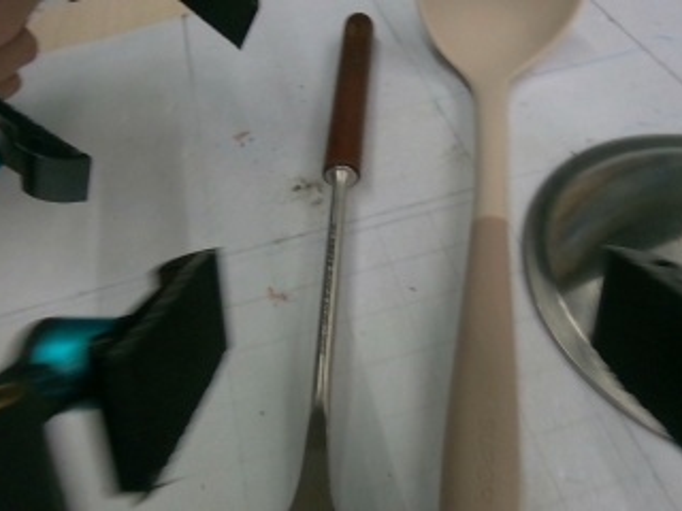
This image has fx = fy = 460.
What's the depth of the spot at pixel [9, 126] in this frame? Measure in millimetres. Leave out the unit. 128
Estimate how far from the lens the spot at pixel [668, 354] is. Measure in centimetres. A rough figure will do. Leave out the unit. 8
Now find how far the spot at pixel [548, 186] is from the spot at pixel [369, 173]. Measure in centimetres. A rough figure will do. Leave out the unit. 8
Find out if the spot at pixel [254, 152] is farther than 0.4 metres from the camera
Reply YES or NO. NO
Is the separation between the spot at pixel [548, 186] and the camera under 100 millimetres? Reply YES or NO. NO
